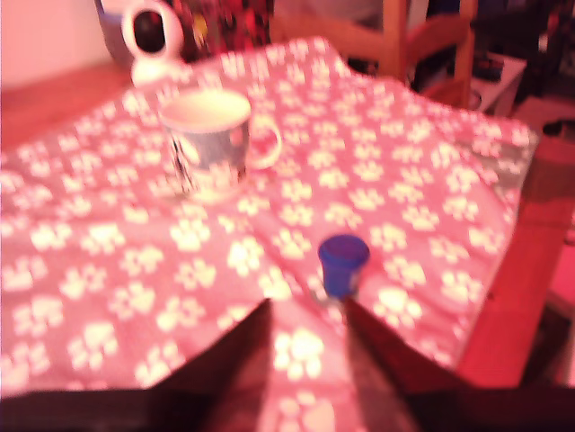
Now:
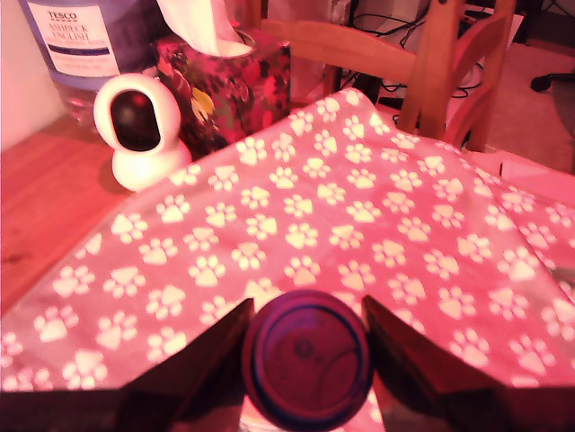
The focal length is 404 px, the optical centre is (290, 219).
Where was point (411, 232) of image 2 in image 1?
[347, 120]
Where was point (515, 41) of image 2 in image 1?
[530, 93]
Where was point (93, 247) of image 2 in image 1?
[109, 113]
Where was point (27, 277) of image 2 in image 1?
[59, 125]
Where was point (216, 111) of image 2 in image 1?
[208, 32]
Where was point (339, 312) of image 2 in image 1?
moved
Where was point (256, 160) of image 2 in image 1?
[237, 75]
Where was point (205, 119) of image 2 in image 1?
[201, 43]
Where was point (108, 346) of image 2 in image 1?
[105, 154]
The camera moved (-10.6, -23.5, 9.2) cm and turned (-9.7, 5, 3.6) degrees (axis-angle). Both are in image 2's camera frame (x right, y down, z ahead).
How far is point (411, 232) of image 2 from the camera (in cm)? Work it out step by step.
In image 1: (347, 120)
Lens distortion: small
Without the rotation = (347, 120) rotated by (9.7, -5, -3.6) degrees = (305, 42)
Shift in y = 42 - 232 = -190 px
Pixels from centre = 42 - 219 = -177 px
Depth = (focal length × move down - pixels from centre × move ahead) / shift = (404 × (-23.5) - (-177) × 9.2) / (-190) = (-9494 - (-1628.4)) / (-190) = -7865.6 / (-190) = 41.4 cm
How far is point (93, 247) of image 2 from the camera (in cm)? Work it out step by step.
In image 1: (109, 113)
Lens distortion: small
Without the rotation = (109, 113) rotated by (9.7, -5, -3.6) degrees = (42, 43)
Shift in y = 43 - 247 = -204 px
Pixels from centre = 43 - 219 = -176 px
Depth = (focal length × move down - pixels from centre × move ahead) / shift = (404 × (-23.5) - (-176) × 9.2) / (-204) = (-9494 - (-1619.2)) / (-204) = -7874.8 / (-204) = 38.6 cm
